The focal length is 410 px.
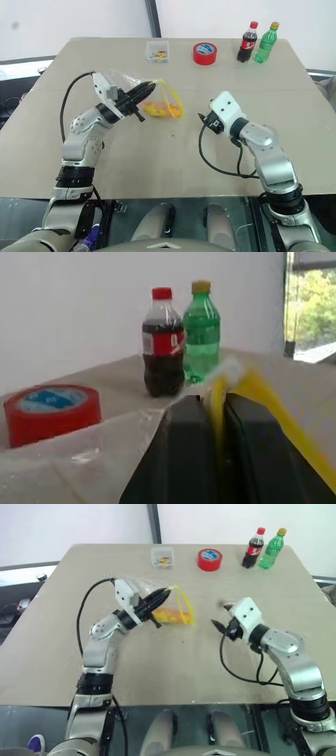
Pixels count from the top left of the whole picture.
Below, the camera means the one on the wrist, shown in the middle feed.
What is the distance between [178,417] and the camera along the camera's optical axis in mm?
80

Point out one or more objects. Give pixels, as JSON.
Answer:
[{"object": "yellow strip", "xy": [335, 482]}]

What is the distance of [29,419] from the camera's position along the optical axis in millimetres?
446

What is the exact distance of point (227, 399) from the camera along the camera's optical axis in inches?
3.52

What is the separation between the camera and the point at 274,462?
0.220 ft

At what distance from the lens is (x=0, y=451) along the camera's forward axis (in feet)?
1.514

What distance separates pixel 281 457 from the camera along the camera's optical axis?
0.224ft

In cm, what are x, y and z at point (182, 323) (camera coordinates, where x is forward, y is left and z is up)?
(58.8, -2.0, 7.7)

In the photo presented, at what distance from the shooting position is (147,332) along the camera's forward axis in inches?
22.45

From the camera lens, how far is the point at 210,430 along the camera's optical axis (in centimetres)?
7.8

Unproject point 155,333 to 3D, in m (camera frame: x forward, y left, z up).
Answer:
(0.565, 0.016, 0.061)
